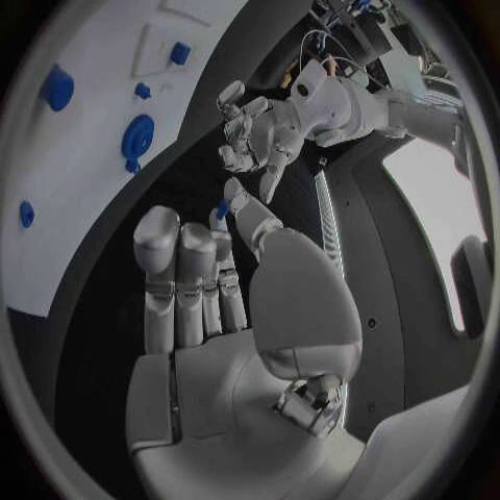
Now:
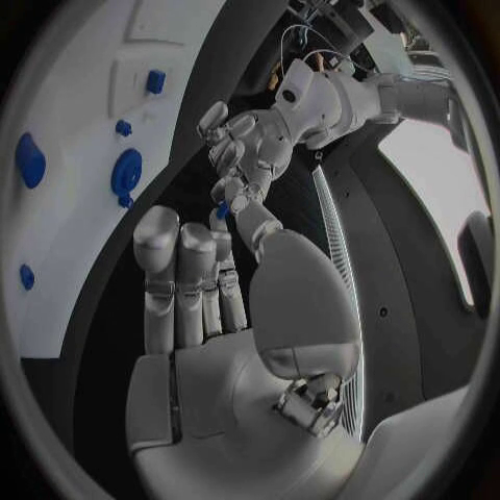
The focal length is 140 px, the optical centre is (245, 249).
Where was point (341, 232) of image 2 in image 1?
[337, 240]
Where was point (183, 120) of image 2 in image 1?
[197, 99]
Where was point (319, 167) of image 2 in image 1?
[322, 172]
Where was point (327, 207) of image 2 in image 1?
[326, 213]
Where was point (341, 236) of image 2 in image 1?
[337, 244]
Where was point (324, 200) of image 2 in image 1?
[324, 206]
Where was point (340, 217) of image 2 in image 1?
[338, 225]
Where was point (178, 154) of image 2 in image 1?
[187, 133]
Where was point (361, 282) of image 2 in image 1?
[353, 292]
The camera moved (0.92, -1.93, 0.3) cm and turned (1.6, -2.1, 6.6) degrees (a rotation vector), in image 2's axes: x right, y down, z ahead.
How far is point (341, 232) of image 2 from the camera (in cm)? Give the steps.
In image 1: (337, 240)
Lens distortion: too large to triangulate
Depth by eye ≈ 157.8 cm
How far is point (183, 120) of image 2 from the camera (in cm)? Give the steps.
In image 1: (197, 99)
Lens distortion: too large to triangulate
Depth by eye ≈ 25.7 cm
